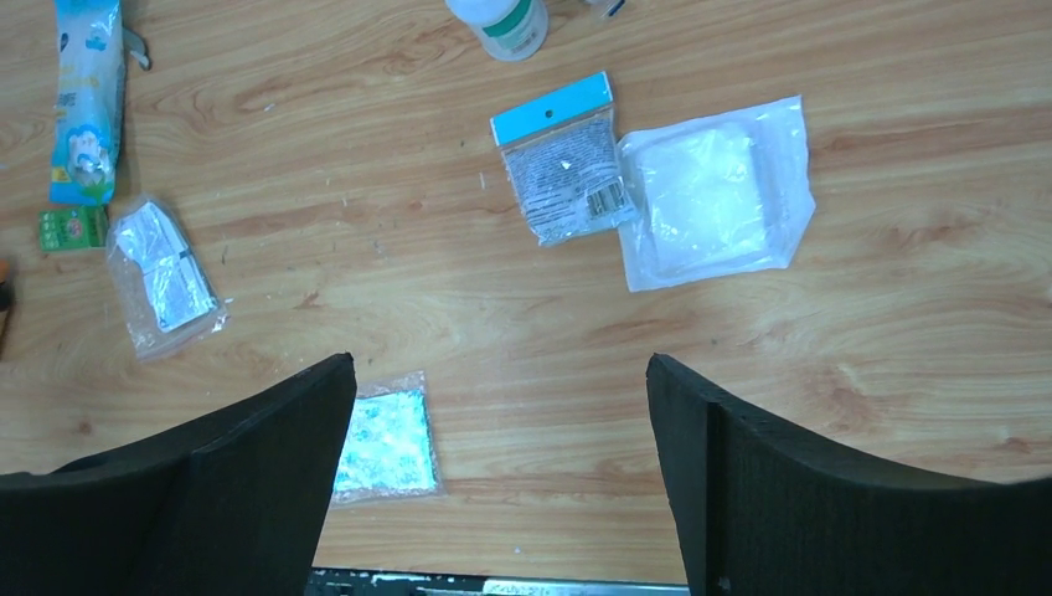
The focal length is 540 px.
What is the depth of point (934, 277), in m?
0.286
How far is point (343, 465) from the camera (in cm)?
38.9
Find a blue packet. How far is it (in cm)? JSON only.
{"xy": [89, 106], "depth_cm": 41.4}
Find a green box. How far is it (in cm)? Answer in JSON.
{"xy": [75, 226], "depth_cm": 43.0}
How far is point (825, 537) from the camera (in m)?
0.062
